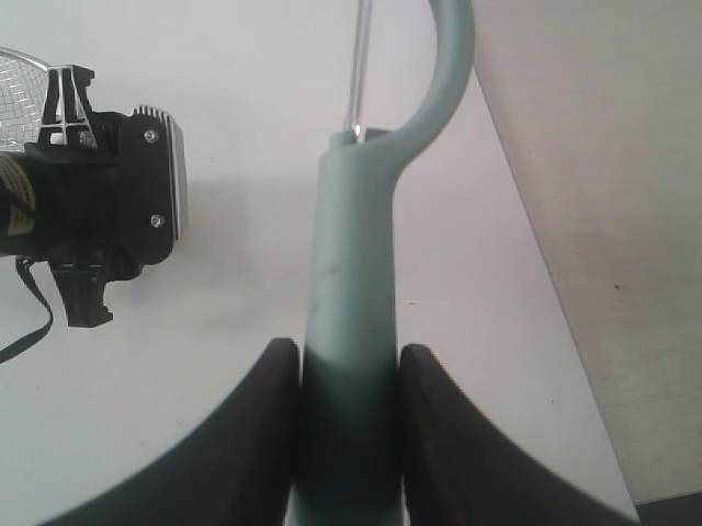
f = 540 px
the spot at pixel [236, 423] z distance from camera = 8.0 cm
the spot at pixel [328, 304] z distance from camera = 11.4 cm
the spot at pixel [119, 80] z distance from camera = 52.4 cm
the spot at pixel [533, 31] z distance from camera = 64.0 cm
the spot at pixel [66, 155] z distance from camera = 26.6 cm
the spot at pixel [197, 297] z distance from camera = 41.9 cm
